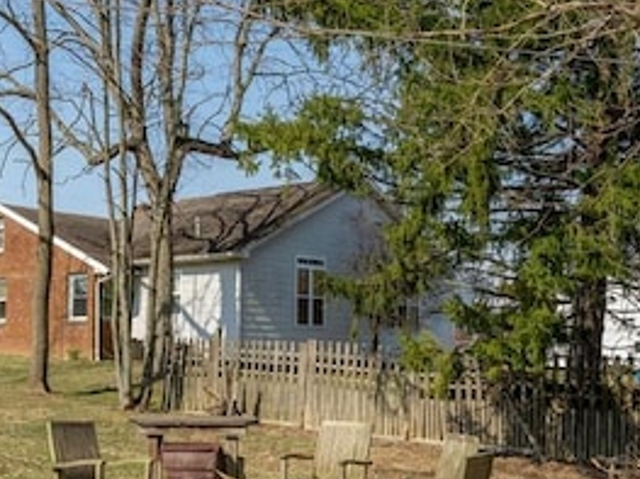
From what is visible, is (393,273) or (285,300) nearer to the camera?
(393,273)

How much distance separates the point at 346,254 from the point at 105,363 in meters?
7.26

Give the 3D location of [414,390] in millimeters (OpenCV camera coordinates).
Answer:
(1470, 2346, 16178)

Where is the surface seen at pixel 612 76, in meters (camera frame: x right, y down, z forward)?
(2.12, -1.17, 7.76)

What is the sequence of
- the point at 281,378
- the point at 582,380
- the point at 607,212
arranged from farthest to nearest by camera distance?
the point at 281,378
the point at 582,380
the point at 607,212

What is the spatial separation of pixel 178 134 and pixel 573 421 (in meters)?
10.2

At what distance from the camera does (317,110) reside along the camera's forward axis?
517 inches

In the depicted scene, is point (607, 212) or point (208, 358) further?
point (208, 358)

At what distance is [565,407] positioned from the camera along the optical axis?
14.0 m

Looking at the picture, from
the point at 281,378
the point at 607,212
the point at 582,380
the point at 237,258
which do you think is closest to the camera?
the point at 607,212

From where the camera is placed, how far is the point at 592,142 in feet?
39.1

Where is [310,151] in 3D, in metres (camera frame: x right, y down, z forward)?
(-0.13, -1.08, 13.12)

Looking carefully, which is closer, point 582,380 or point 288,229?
point 582,380

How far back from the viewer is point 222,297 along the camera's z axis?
2676 centimetres

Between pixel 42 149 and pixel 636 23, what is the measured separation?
19395mm

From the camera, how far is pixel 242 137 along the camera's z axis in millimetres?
13960

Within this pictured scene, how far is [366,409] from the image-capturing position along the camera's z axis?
1695 centimetres

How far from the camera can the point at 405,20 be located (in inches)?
239

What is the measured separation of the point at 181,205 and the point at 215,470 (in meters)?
25.6

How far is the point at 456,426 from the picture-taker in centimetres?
1537

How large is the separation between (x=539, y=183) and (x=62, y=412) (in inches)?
418

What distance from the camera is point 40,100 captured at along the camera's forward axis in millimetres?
21943

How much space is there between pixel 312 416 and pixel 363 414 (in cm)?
122
